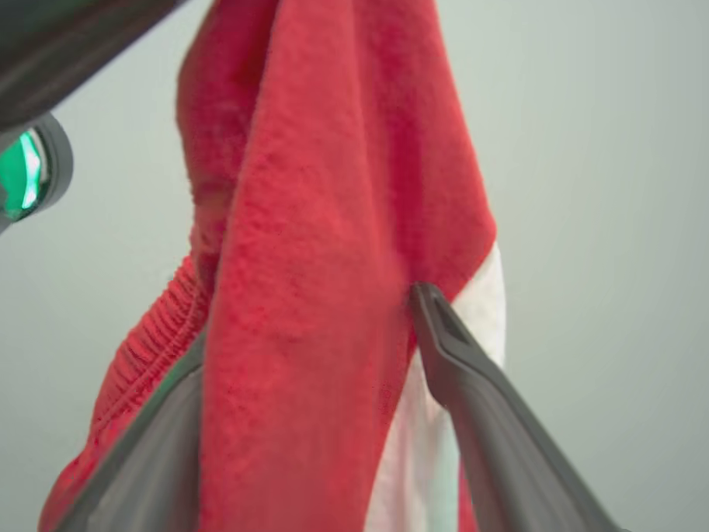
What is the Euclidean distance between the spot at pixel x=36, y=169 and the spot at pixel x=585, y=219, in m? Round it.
approximately 0.57 m

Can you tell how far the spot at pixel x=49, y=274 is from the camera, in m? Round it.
approximately 0.43 m

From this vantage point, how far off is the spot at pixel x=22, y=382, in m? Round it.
approximately 0.43 m

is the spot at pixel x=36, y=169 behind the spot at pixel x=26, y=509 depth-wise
no

